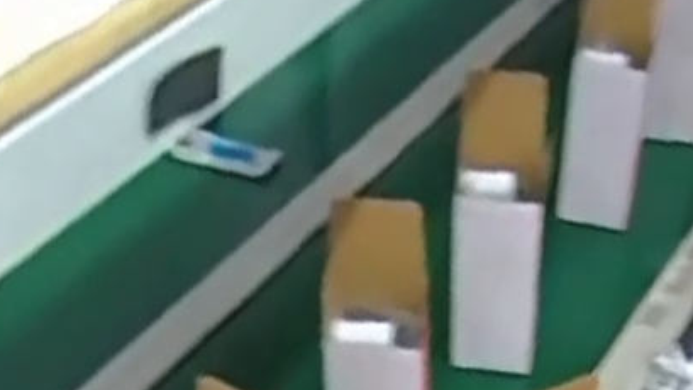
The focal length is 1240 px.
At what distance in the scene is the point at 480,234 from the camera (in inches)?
37.55

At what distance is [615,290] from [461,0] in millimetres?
345

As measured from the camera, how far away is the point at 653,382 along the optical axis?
1.000 metres

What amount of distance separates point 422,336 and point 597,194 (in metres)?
0.456

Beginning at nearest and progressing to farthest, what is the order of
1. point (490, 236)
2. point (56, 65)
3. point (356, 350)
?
point (56, 65), point (356, 350), point (490, 236)

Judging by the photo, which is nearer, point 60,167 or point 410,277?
point 60,167

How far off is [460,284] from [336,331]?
0.660 feet

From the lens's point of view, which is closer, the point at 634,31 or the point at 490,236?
the point at 490,236

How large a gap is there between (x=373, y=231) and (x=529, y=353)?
282mm

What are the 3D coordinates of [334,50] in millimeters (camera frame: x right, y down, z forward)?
(-13, -159, 1370)

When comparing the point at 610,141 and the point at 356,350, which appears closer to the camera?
the point at 356,350

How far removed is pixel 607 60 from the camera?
107.3cm

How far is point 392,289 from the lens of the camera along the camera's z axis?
83.9 cm

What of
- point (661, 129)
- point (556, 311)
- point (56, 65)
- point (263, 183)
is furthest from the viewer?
point (661, 129)

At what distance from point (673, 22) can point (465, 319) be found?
50.2cm

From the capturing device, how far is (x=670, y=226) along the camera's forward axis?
1.436 meters

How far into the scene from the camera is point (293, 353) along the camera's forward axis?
1.053m

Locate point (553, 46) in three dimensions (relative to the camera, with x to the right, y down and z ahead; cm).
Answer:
(22.7, -16.3, 135.7)

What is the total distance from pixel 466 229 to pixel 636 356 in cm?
20.8

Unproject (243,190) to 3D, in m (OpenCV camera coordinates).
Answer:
(-0.107, -0.004, 1.293)

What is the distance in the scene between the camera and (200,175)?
1282 mm

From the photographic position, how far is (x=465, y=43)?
1.342m

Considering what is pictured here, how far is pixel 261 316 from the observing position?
104.8cm
